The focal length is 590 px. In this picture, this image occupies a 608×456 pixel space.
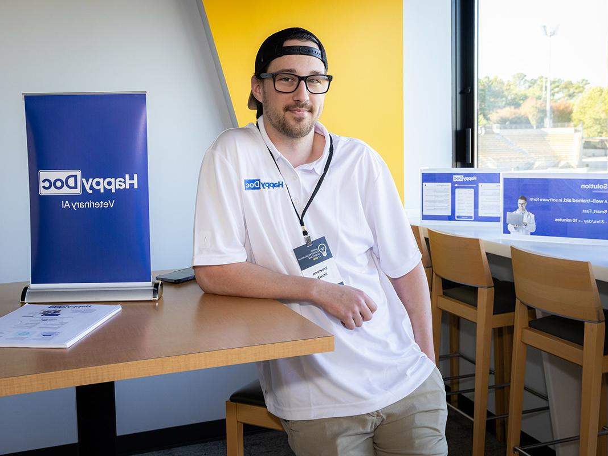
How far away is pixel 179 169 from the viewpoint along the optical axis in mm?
3175

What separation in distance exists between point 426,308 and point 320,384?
461 millimetres

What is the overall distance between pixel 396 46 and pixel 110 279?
2628 mm

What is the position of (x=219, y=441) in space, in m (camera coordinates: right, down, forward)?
(-0.46, 1.16, 3.22)

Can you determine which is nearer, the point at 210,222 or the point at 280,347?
the point at 280,347

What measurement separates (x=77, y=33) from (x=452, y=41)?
2.32 meters

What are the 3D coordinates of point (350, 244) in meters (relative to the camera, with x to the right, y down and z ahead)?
(0.13, 0.05, 1.71)

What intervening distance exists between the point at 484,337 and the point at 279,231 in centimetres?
143

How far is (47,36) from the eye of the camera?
2917 mm

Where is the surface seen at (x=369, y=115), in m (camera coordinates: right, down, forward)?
(0.39, -0.67, 3.54)

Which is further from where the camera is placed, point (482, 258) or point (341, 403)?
point (482, 258)

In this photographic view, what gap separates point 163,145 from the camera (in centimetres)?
314

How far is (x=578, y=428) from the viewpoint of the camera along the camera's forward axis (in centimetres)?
247

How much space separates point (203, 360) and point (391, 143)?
9.01ft

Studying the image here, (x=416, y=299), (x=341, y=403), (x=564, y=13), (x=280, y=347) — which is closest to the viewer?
(x=280, y=347)

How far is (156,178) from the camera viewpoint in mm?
3150

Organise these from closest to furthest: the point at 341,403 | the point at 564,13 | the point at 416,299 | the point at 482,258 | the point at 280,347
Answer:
the point at 280,347, the point at 341,403, the point at 416,299, the point at 482,258, the point at 564,13

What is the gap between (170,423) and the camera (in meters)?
3.19

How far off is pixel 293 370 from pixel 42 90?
82.7 inches

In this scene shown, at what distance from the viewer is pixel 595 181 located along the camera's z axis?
100.0 inches

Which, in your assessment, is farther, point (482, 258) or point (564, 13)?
point (564, 13)

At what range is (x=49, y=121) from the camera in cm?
148

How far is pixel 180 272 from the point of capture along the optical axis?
75.0 inches
